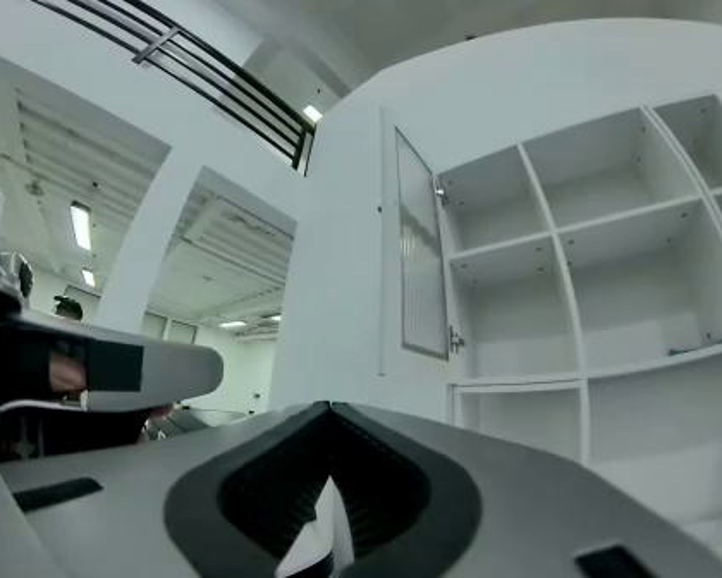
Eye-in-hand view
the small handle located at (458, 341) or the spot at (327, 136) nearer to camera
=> small handle located at (458, 341)
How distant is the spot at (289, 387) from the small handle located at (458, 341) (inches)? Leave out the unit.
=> 39.6
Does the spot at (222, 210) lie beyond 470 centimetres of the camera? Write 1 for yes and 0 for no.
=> 0
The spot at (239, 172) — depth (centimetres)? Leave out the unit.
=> 151.3
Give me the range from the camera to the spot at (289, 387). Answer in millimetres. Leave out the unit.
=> 1314
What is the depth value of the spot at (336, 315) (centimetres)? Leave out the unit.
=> 128.8
